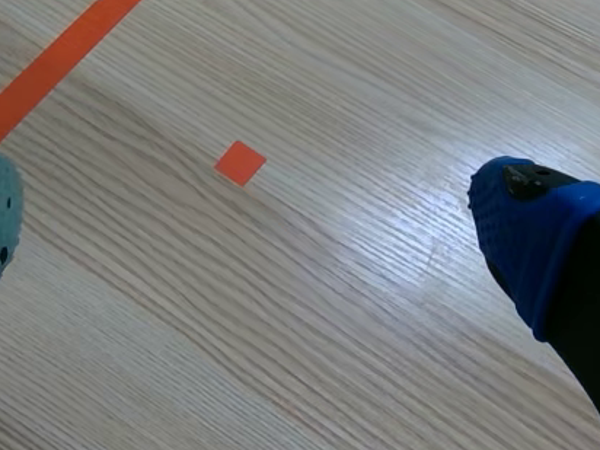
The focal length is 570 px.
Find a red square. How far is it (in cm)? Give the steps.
Pixel: (239, 163)
Endpoints: (229, 179), (250, 149)
Size in pixels = √((250 - 229)² + (179 - 149)²) = 37 px
Real size ≈ 1.9 cm
Distance from the camera = focal length · real size / size in pixels = 570 · 1.9 / 37 = 29.3 cm
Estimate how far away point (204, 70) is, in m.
0.319
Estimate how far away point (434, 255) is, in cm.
29.1
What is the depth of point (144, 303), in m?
0.266
